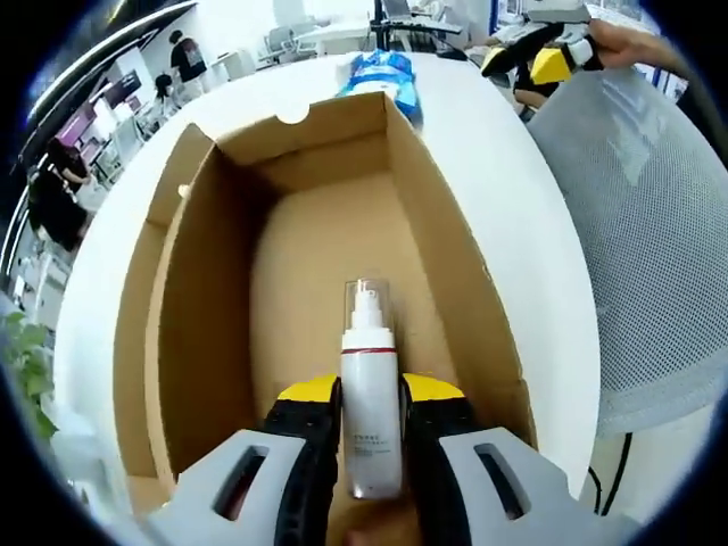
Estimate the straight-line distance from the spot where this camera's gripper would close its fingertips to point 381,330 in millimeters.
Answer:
21

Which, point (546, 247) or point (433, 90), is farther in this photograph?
point (433, 90)

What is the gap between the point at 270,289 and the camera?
18.8 centimetres

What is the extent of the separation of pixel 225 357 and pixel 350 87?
0.391 metres

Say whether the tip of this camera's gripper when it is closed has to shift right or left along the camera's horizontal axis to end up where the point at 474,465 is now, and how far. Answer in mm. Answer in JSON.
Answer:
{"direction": "right", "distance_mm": 29}

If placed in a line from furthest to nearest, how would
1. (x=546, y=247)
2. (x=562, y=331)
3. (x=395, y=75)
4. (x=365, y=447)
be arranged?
(x=395, y=75) → (x=546, y=247) → (x=562, y=331) → (x=365, y=447)

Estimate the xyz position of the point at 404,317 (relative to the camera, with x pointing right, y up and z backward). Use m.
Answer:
(0.023, -0.034, -0.169)

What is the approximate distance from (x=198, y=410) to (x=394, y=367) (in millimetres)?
119

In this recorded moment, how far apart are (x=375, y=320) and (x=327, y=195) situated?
0.149 m

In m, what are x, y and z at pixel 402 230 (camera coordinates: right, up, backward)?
(0.025, 0.035, -0.202)

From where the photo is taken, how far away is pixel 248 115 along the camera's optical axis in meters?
0.369

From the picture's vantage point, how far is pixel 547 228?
19.5 centimetres

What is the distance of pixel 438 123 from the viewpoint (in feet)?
0.926

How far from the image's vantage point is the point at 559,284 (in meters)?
0.169

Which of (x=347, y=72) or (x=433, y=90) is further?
(x=433, y=90)

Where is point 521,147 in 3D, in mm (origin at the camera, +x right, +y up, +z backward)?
(207, 172, -255)

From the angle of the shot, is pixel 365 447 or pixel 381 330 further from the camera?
pixel 381 330

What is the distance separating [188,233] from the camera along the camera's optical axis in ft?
0.408

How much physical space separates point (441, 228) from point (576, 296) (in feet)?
0.530

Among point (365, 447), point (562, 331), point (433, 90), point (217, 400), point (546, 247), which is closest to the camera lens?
point (365, 447)

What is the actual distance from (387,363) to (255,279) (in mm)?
143

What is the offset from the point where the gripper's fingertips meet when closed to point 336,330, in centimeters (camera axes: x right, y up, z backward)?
(-2.4, 0.7, -4.5)

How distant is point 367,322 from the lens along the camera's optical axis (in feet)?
0.423

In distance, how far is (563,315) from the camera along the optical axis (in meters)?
0.156

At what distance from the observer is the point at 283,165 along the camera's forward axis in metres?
0.197

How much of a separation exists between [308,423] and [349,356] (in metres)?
0.051

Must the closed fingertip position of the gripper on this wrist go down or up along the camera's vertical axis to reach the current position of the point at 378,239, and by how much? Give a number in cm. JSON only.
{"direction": "up", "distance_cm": 7.7}
